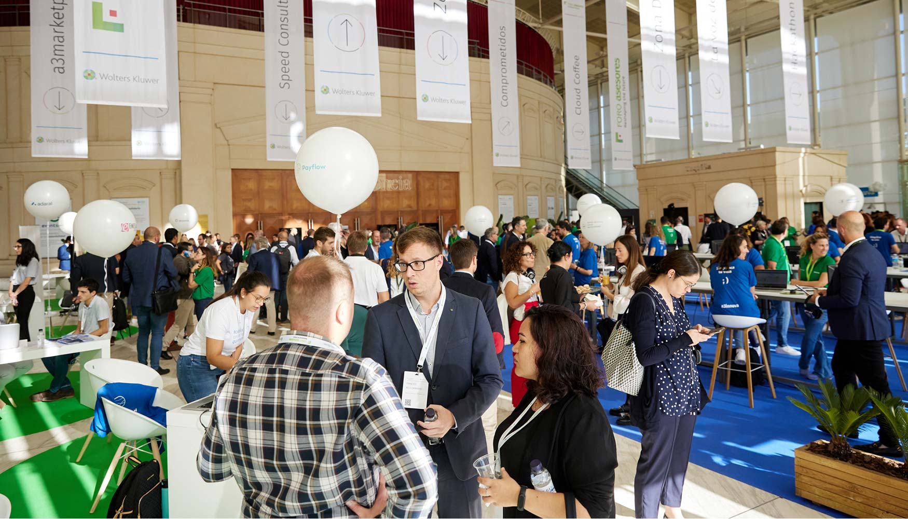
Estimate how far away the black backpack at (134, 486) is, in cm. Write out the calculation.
Edges: (133, 456), (133, 518)
Physical size ≈ 31.8 cm
Size in the image = 518 - 456 = 62 px
Focal length ≈ 570 px
Distance = focal length · physical size / size in the image = 570 · 31.8 / 62 = 292.4 cm
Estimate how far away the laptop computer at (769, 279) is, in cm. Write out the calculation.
Edges: (755, 278), (788, 280)
Physical size ≈ 36.7 cm
Size in the image = √((788 - 755)² + (280 - 278)²) = 33 px
Distance = focal length · physical size / size in the image = 570 · 36.7 / 33 = 633.9 cm
